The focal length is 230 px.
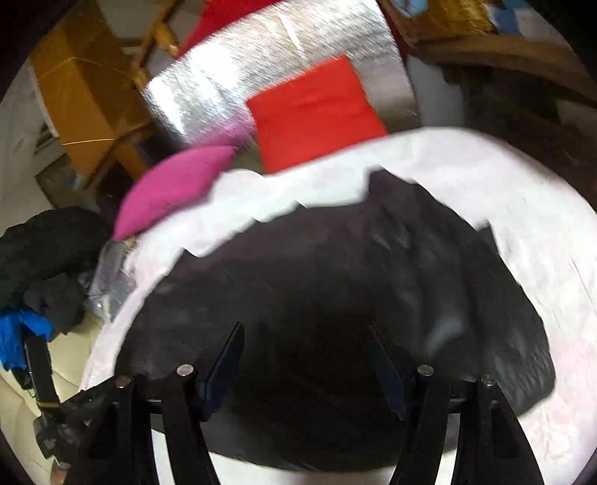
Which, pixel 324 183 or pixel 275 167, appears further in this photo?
pixel 275 167

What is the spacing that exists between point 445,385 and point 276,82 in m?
0.916

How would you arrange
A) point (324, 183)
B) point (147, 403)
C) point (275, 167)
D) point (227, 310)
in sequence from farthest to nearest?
point (275, 167)
point (324, 183)
point (227, 310)
point (147, 403)

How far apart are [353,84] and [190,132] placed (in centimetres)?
67.2

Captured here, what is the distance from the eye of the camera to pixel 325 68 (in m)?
0.557

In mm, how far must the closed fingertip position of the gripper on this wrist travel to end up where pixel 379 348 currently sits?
50

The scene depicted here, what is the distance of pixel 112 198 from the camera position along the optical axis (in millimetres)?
689

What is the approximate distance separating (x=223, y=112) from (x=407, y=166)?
0.743m

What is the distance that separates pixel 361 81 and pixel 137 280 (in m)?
0.998

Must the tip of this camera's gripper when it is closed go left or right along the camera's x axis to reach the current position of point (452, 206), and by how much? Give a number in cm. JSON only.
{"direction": "right", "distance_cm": 20.3}

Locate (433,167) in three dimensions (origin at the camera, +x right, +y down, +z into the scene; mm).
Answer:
(235, -169, 337)

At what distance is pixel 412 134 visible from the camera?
0.473 metres

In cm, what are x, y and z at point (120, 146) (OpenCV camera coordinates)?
(-70.6, -45.1, 60.4)

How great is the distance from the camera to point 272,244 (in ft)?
0.944

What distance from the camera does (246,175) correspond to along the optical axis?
1.989ft

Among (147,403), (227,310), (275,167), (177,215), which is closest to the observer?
(147,403)

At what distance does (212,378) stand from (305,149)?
642mm

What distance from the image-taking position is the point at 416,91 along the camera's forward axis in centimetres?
58.7

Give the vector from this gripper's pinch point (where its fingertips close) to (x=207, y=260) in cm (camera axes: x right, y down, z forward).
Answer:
(-14.1, -3.8, 19.5)

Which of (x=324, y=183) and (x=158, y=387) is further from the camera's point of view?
(x=324, y=183)

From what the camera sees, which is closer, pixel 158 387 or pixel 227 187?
pixel 158 387

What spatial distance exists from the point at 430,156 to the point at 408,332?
386 millimetres

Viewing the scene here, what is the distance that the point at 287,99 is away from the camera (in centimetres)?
61.9

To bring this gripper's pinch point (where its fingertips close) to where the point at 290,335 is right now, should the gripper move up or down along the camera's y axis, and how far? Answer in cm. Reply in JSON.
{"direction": "down", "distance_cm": 2.4}

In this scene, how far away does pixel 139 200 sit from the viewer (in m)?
0.530

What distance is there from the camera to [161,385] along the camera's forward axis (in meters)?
0.062

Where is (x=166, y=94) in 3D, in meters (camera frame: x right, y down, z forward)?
(-0.554, -0.692, 0.636)
